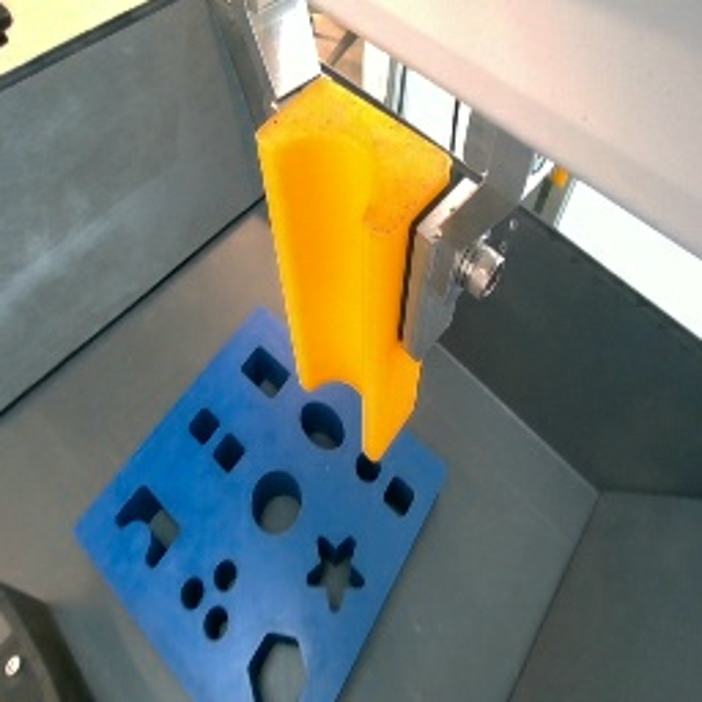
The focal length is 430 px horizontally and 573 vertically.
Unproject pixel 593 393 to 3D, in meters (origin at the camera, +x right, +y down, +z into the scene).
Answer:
(0.232, 0.030, 0.393)

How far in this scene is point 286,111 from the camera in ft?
0.413

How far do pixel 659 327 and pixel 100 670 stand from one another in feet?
1.642

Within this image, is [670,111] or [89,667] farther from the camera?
[89,667]

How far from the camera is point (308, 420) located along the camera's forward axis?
1.382 feet

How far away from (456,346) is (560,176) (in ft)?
0.539

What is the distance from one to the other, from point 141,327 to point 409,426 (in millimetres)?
319

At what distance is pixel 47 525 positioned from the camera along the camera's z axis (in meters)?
0.399

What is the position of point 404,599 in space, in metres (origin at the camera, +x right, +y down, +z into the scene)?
(0.055, 0.166, 0.380)

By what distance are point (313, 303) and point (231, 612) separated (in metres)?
0.246

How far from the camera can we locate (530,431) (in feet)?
1.481

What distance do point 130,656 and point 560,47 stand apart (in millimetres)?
426

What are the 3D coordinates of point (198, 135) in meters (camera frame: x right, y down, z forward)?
(-0.183, -0.205, 0.540)

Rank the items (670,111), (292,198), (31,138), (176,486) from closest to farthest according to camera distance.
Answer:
(670,111) < (292,198) < (176,486) < (31,138)

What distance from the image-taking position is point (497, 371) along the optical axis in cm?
45.7

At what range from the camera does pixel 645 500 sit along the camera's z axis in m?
0.387

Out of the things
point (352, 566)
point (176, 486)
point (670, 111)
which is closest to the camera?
point (670, 111)

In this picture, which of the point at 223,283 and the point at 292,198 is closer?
the point at 292,198

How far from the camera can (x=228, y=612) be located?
32.6 cm

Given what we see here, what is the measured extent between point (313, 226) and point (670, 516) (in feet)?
1.293

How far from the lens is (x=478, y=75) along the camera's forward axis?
0.074 metres

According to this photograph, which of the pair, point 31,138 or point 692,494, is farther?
point 31,138

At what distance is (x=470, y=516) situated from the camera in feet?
1.353
